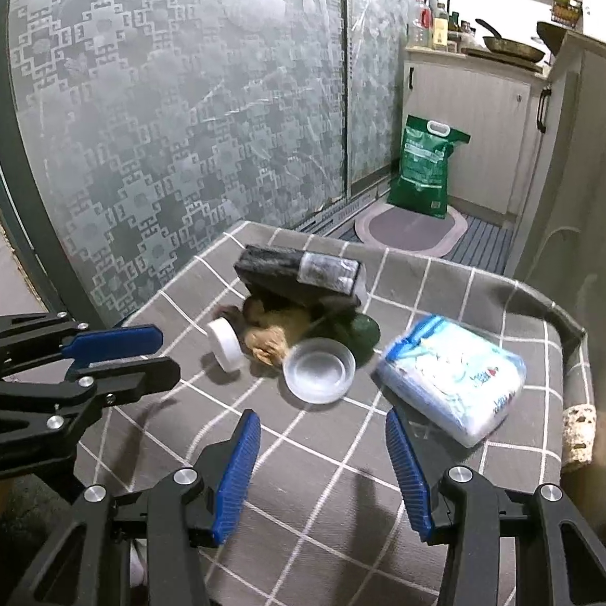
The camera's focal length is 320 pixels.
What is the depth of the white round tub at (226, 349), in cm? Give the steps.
True size ≈ 3.1 cm
Edges: (214, 319), (235, 371)
Size in pixels = √((235 - 214)² + (371 - 319)²) = 56 px
Distance from the camera = focal length × true size / size in pixels = 320 × 3.1 / 56 = 17.7 cm
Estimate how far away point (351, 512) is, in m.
0.117
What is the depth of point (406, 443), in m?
0.096
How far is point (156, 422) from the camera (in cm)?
14.5
